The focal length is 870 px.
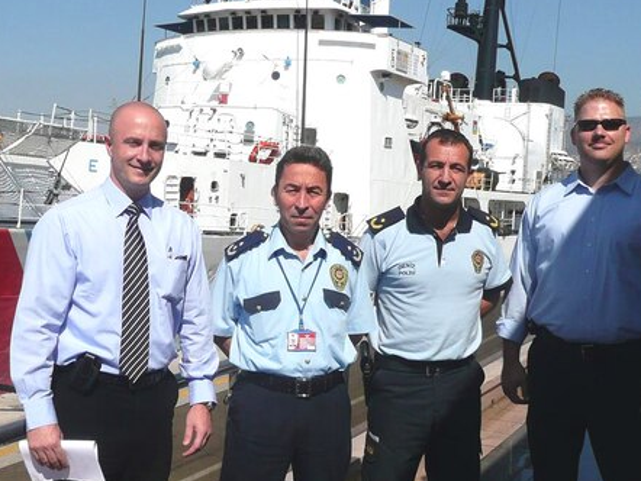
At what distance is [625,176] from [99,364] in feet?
5.99

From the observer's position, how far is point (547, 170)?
86.5ft

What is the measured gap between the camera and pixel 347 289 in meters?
2.87

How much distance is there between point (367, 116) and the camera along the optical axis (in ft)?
54.9

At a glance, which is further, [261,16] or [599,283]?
[261,16]

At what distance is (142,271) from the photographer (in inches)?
95.4

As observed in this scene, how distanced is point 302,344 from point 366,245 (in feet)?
1.92

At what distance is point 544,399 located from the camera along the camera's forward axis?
9.87 ft

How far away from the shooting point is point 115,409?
2.34 metres

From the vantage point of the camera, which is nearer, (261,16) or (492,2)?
(261,16)

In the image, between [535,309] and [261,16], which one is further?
[261,16]

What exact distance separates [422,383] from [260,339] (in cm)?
65

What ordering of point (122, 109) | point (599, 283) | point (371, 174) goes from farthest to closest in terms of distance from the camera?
1. point (371, 174)
2. point (599, 283)
3. point (122, 109)

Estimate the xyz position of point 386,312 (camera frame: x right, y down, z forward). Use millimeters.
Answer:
(234, 257, 3141)

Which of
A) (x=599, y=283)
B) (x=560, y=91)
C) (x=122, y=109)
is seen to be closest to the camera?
(x=122, y=109)

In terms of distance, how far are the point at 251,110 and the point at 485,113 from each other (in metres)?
12.3

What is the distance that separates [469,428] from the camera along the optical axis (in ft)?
10.2

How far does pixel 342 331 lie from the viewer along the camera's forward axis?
112 inches

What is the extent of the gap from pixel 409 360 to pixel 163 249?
1.04 metres

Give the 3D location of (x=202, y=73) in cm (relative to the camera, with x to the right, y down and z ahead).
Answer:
(-241, -341, 1758)

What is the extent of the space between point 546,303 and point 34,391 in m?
1.72

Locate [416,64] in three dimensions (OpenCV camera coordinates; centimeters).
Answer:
(194, -357, 1778)

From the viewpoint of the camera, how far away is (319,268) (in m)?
2.84
